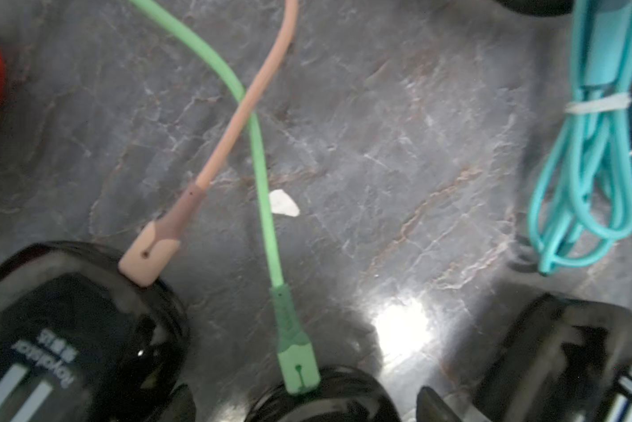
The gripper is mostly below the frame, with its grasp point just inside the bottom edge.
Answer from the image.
How far is the black shaver at (36, 354) displaced vertically from the end effector's aim, in the end effector frame? Answer in a sentence.
To line the gripper up with the black shaver at (36, 354) in its own frame, it must move 32 millimetres up.

depth of the black shaver at (36, 354)
Answer in a sentence.
Looking through the camera, the black shaver at (36, 354) is about 71 millimetres away.

